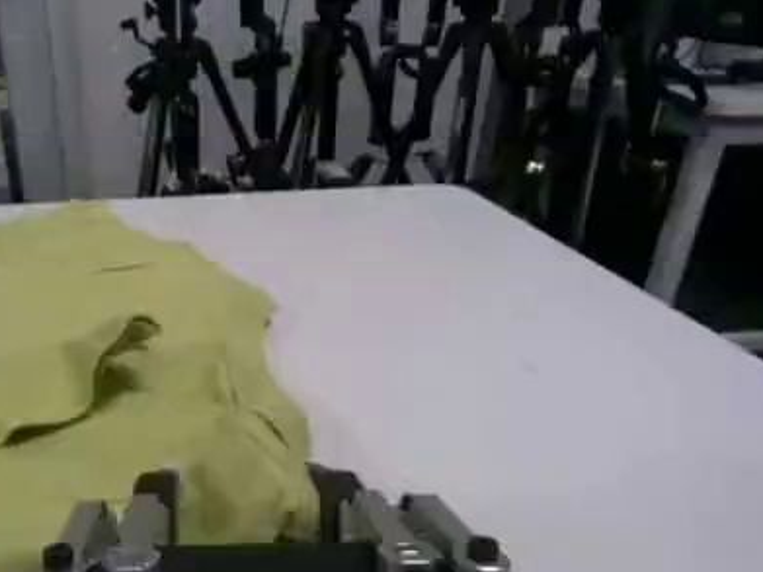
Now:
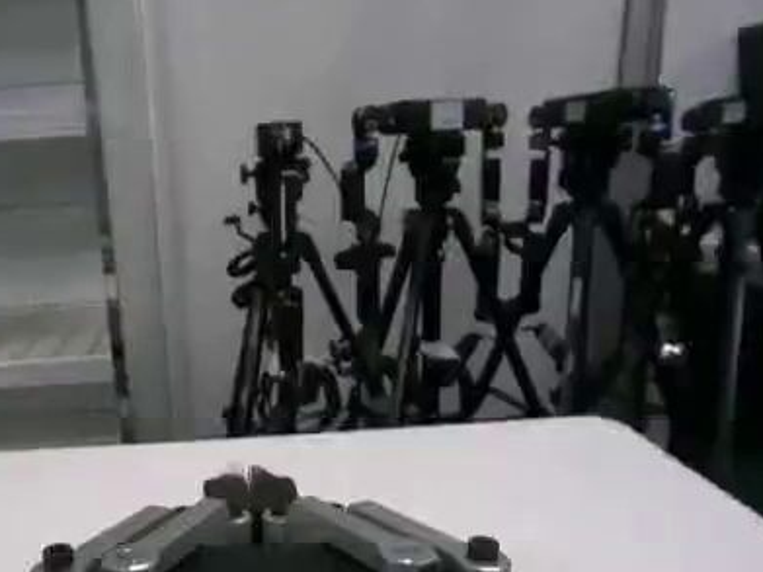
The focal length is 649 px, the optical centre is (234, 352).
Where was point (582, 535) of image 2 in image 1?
[412, 254]
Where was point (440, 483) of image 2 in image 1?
[303, 226]
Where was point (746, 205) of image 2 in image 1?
[617, 33]
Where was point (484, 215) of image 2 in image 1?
[383, 35]
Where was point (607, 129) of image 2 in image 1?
out of view
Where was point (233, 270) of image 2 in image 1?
[131, 83]
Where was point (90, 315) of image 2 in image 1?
out of view
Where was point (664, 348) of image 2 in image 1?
[530, 165]
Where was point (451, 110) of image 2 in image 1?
out of view
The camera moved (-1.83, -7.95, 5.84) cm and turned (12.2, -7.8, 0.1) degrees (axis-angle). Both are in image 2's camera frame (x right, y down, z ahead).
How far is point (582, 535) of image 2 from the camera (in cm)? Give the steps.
Match in image 1: (412, 254)
Lens distortion: small
With the camera's turn undone = (412, 254) rotated by (-12.2, 7.8, -0.1) degrees = (509, 391)
Shift in y = 391 - 535 = -144 px
Pixels from centre = 391 - 352 = 39 px
Depth = (focal length * move down - pixels from centre * move ahead) / shift = (649 * (-7.95) - 39 * 5.84) / (-144) = (-5159.55 - 227.76) / (-144) = -5387.31 / (-144) = 37.4 cm
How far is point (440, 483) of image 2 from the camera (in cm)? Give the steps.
Match in image 1: (303, 226)
Lens distortion: small
With the camera's turn undone = (303, 226) rotated by (-12.2, 7.8, -0.1) degrees = (392, 364)
Shift in y = 364 - 483 = -119 px
Pixels from centre = 364 - 352 = 12 px
Depth = (focal length * move down - pixels from centre * move ahead) / shift = (649 * (-7.95) - 12 * 5.84) / (-119) = (-5159.55 - 70.08) / (-119) = -5229.63 / (-119) = 43.9 cm
